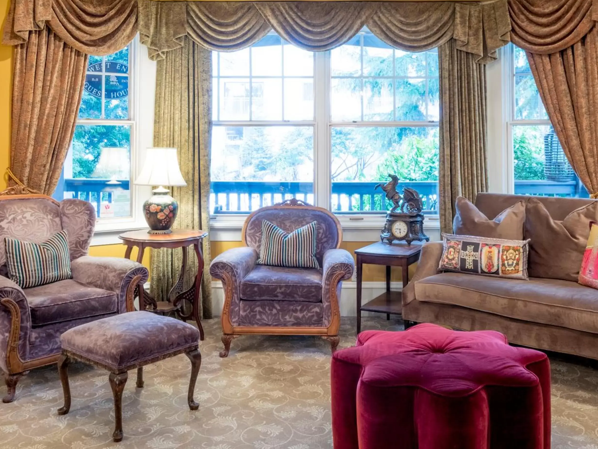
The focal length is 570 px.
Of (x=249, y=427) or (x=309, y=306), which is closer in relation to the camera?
(x=249, y=427)

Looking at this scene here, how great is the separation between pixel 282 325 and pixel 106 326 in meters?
1.27

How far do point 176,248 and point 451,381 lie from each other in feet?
9.63

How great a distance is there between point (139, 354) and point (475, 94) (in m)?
3.18

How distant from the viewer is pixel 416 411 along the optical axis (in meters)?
1.95

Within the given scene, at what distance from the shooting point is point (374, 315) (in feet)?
15.1

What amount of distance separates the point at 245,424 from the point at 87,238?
186 cm

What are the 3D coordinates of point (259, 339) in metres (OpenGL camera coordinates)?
(-0.28, -0.82, -4.05)

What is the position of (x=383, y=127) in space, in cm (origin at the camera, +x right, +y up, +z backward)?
(70, 81, -466)

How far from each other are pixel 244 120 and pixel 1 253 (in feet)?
6.86

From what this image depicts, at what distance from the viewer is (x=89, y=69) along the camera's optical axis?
451 centimetres

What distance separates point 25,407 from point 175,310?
1.55m

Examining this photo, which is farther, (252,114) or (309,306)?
(252,114)

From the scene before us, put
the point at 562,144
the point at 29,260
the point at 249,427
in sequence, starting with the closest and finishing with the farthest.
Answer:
the point at 249,427 → the point at 29,260 → the point at 562,144

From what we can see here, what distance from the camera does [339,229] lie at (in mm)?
4175

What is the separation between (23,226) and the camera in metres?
3.67

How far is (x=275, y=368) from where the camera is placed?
345 cm

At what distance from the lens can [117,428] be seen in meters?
2.54

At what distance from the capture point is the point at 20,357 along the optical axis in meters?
3.07

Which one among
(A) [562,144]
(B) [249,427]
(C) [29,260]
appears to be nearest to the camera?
(B) [249,427]

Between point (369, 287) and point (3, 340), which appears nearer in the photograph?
point (3, 340)

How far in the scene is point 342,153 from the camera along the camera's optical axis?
15.5 ft

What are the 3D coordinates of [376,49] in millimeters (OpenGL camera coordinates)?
(639, 1446, -4636)
